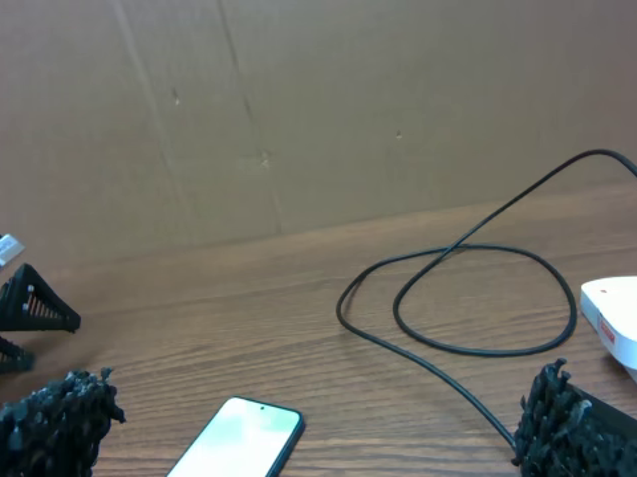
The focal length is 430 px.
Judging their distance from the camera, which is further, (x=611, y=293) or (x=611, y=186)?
(x=611, y=186)

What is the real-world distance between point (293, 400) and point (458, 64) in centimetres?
44.2

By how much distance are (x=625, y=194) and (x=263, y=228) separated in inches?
19.37

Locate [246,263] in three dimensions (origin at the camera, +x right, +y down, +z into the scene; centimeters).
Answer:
(-10.1, 3.4, 60.6)

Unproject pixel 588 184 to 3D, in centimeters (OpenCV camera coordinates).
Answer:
(36.6, -7.3, 57.8)

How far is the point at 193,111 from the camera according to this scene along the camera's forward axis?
603mm

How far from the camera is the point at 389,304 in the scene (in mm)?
441

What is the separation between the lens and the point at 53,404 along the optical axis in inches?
2.96

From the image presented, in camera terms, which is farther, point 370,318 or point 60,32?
point 60,32

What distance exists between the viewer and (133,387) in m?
0.417

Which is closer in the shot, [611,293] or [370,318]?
[611,293]

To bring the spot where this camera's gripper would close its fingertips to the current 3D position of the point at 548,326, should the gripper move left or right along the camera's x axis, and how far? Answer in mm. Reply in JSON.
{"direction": "right", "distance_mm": 193}

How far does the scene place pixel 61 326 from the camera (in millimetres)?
433

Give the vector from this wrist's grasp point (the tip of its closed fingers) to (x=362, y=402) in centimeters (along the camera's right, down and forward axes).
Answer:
(3.4, 9.3, 24.0)

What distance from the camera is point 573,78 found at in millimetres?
526

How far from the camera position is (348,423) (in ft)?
1.049

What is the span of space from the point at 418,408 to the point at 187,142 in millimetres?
484

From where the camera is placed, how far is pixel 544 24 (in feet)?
1.653

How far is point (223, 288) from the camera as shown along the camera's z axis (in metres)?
0.555

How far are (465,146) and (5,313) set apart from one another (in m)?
0.550

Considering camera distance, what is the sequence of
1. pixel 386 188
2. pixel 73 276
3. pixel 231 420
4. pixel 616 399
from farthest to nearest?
1. pixel 73 276
2. pixel 386 188
3. pixel 231 420
4. pixel 616 399

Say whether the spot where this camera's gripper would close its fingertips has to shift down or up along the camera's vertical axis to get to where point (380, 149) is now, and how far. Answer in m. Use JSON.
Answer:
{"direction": "up", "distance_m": 0.159}

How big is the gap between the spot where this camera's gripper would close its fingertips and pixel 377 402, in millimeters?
257

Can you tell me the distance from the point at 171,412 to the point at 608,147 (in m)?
0.602

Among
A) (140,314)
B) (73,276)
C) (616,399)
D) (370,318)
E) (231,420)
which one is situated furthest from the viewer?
(73,276)

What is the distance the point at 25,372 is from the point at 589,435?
57.0 centimetres

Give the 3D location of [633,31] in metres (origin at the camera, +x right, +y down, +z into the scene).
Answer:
(0.369, -0.244, 0.496)
